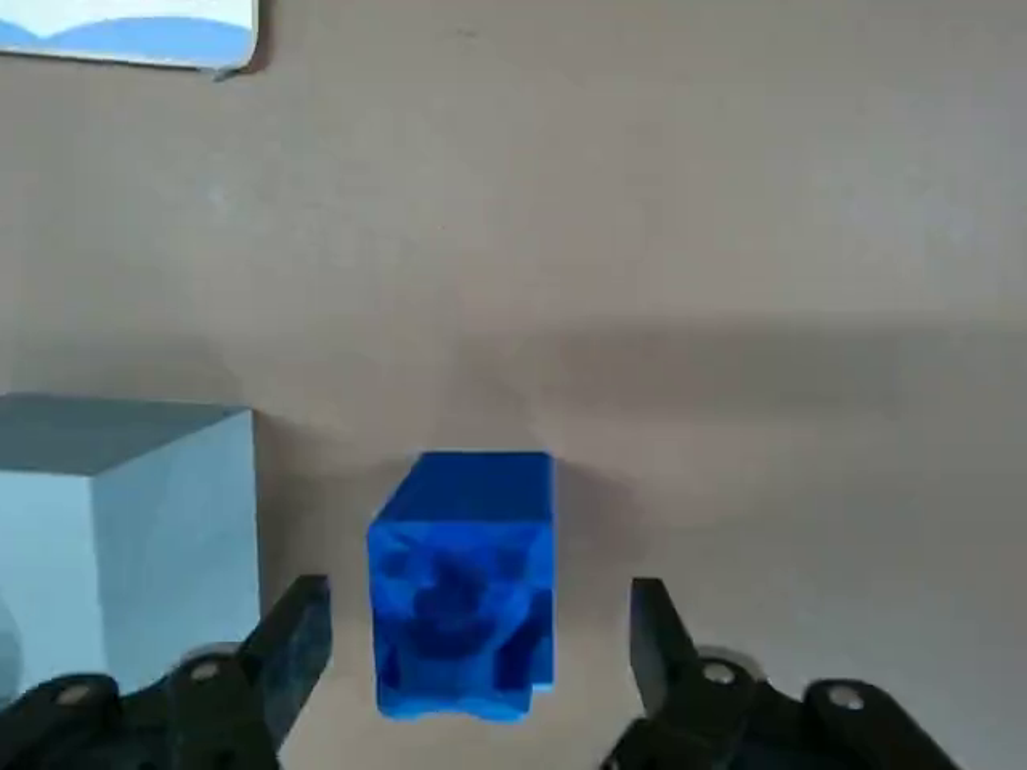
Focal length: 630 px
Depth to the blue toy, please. Around 14.4 cm.
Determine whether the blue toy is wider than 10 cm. No.
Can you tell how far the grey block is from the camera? Around 15.4 cm.
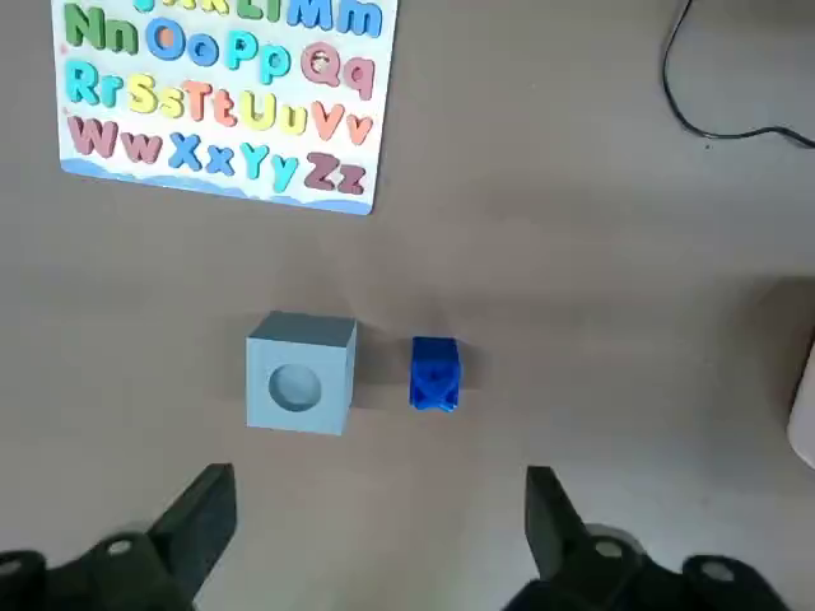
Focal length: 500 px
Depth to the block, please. Around 46.8 cm.
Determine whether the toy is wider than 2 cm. Yes.
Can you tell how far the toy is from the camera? Around 45.5 cm.
